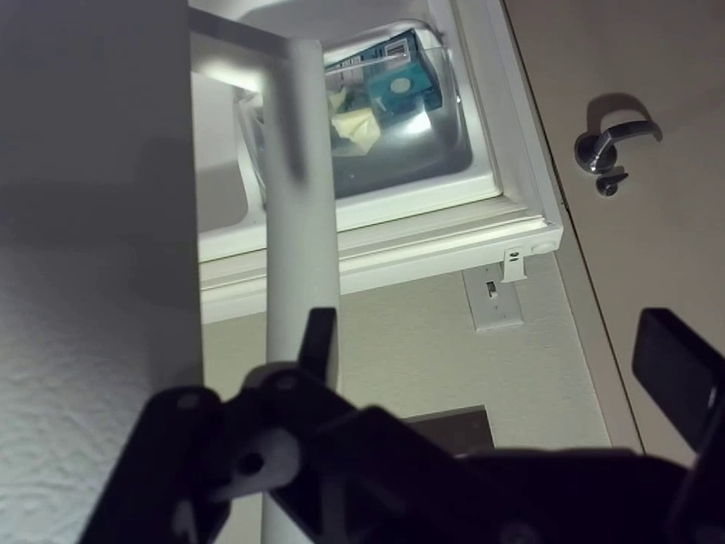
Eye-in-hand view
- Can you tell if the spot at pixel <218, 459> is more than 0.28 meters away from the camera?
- No
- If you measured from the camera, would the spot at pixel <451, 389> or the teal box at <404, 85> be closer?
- It's the teal box at <404, 85>.
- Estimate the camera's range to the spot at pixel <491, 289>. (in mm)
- That's 807 millimeters.
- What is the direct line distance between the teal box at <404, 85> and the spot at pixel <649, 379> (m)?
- 0.453 meters or so.
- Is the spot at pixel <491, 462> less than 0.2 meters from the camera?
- Yes
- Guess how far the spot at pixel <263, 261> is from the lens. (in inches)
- Its depth is about 24.3 inches.
